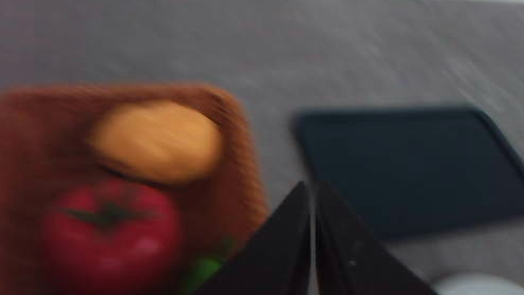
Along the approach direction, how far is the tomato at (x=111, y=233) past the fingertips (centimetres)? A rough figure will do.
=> Along the gripper's pointing direction, the tomato at (x=111, y=233) lies ahead of the fingertips by 14 centimetres.
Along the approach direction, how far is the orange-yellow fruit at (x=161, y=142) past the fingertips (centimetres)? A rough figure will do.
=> Along the gripper's pointing direction, the orange-yellow fruit at (x=161, y=142) lies ahead of the fingertips by 23 centimetres.
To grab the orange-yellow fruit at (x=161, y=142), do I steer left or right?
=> In this image, the orange-yellow fruit at (x=161, y=142) sits on the gripper's left.
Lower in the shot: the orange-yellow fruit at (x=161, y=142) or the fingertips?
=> The fingertips are lower in the shot.
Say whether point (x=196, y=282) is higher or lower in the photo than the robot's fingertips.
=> In the photo, point (x=196, y=282) appears lower than the robot's fingertips.
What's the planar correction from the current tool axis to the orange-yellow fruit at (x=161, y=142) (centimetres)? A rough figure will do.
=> In the gripper frame, pointing the fingers straight at the orange-yellow fruit at (x=161, y=142) calls for a shift of 12 centimetres left and 10 centimetres down.
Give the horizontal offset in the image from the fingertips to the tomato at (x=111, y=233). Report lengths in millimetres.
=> Laterally, the tomato at (x=111, y=233) lies away from the gripper tips by 127 millimetres left.
